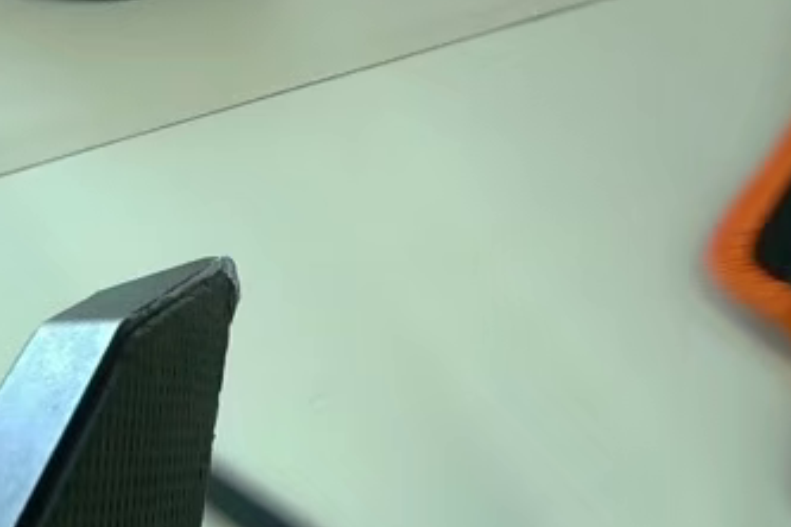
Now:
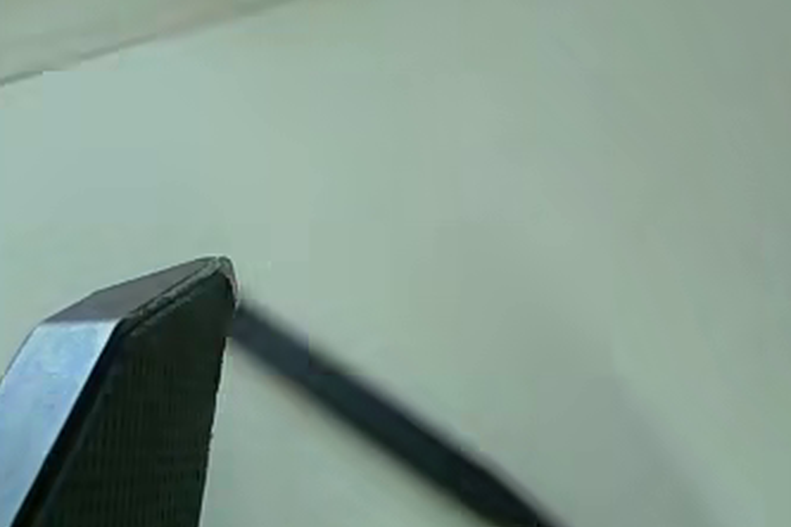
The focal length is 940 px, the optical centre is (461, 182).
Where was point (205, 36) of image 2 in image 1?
[115, 155]
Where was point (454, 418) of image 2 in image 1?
out of view
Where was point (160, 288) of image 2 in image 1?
on the gripper
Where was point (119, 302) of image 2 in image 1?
on the gripper
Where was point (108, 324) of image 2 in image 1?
on the gripper
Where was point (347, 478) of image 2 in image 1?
out of view
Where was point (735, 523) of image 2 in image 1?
out of view
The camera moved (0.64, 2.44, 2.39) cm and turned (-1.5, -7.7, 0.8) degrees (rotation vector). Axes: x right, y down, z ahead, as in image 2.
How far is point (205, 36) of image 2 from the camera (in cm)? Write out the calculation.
Match in image 1: (115, 155)
Lens distortion: small
With the camera's turn undone = (115, 155) rotated by (1.5, 7.7, -0.8) degrees = (252, 136)
Parallax in y = 136 - 36 = 100 px
Pixels from centre = 136 - 182 = -46 px
Depth = (focal length * move down - pixels from centre * move ahead) / parallax = (940 * 2.44 - (-46) * 2.39) / 100 = (2293.6 - (-109.94)) / 100 = 2403.54 / 100 = 24.0 cm
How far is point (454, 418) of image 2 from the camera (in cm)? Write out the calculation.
Match in image 1: out of view, so can't triangulate
Depth by eye: about 16.8 cm
